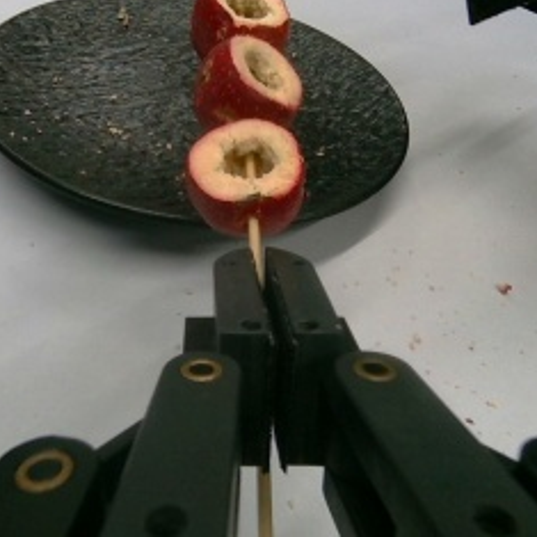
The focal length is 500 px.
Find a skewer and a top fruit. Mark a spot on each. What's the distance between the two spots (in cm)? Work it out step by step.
Skewer: at (259, 257), depth ≈ 10.5 cm
Top fruit: at (234, 12), depth ≈ 13.5 cm
Difference across the image ≈ 6.7 cm
Depth difference = 13.5 - 10.5 = 3.0 cm
Straight-line distance = √(difference across the image² + depth difference²) = √(6.7² + 3.0²) = 7.3 cm
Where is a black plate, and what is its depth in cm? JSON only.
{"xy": [81, 71], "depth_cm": 24.8}
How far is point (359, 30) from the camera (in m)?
0.371
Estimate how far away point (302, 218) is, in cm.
18.5
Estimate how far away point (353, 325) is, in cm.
18.1
